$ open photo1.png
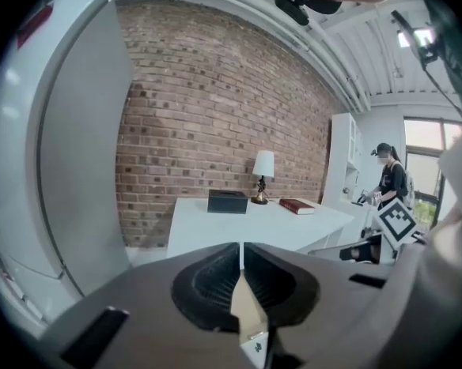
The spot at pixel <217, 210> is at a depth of 596 mm.
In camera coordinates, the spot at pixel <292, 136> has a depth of 1045 mm.
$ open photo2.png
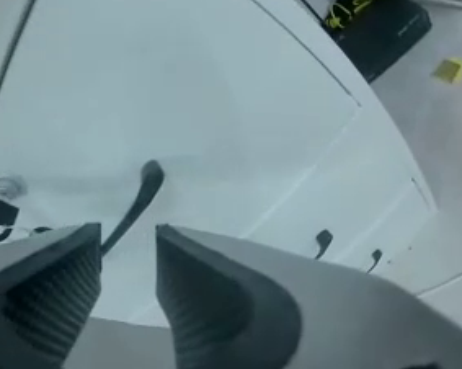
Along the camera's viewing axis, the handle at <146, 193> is 134 mm out.
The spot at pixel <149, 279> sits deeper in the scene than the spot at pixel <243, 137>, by 73 mm.
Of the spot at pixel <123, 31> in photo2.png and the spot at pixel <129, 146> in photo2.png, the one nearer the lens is the spot at pixel <123, 31> in photo2.png.
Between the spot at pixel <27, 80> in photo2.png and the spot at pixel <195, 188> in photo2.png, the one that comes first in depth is the spot at pixel <27, 80> in photo2.png.
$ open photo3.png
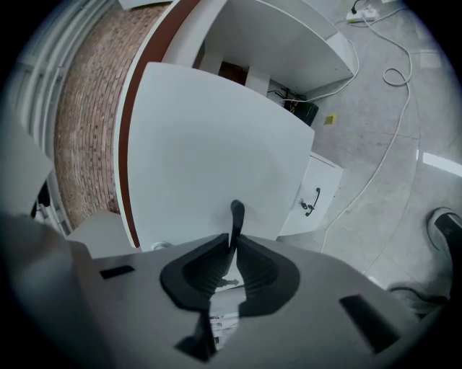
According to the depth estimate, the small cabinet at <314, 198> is 348 mm from the camera.
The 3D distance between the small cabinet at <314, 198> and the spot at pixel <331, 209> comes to 173 mm.
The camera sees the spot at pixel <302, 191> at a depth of 321 mm.
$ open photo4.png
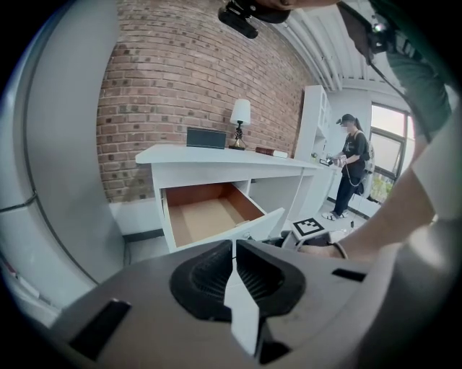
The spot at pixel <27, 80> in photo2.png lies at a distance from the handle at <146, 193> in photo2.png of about 86 mm.
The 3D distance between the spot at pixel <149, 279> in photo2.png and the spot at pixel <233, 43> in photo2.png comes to 196 mm.
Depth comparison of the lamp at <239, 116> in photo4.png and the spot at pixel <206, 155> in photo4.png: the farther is the lamp at <239, 116> in photo4.png.
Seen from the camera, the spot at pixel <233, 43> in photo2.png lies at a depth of 101 mm.
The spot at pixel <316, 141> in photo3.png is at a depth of 512 mm.
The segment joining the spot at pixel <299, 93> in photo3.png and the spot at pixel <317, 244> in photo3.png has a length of 986 mm.
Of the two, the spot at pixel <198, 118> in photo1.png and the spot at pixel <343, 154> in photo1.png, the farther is the spot at pixel <343, 154> in photo1.png.
